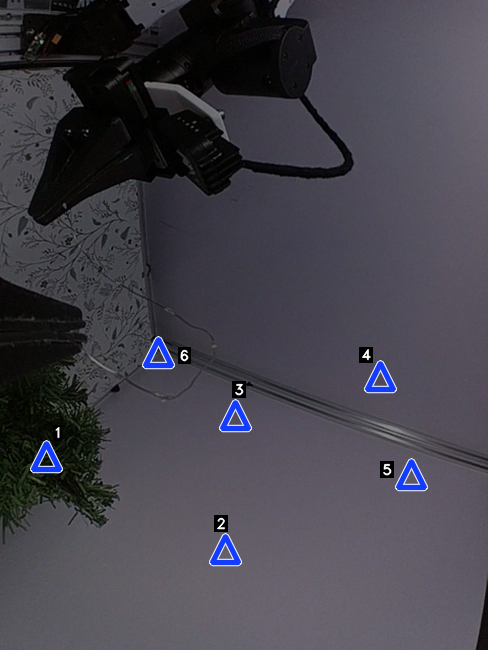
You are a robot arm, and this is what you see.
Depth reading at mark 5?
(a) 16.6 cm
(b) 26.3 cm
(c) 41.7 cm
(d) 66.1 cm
(d) 66.1 cm
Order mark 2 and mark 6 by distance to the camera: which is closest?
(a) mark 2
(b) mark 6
(a) mark 2
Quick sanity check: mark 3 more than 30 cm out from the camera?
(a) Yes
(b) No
(a) Yes
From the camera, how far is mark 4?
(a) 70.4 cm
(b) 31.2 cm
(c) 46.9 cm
(a) 70.4 cm
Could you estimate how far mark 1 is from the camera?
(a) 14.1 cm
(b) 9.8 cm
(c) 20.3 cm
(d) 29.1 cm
(c) 20.3 cm
